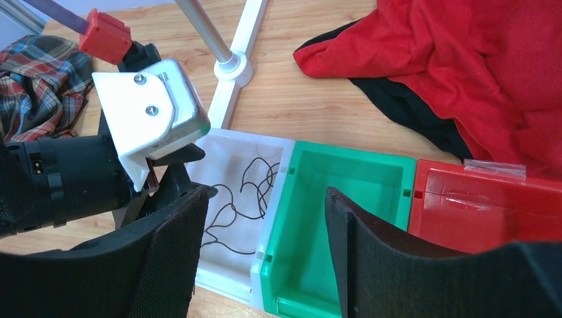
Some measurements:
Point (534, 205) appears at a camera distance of 26 cm.
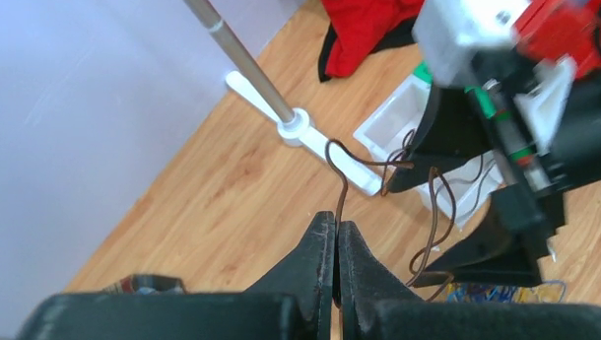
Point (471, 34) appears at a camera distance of 15 cm.
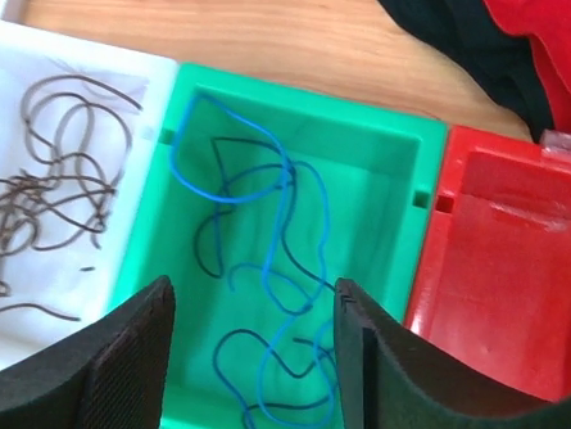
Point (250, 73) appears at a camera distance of 33 cm.
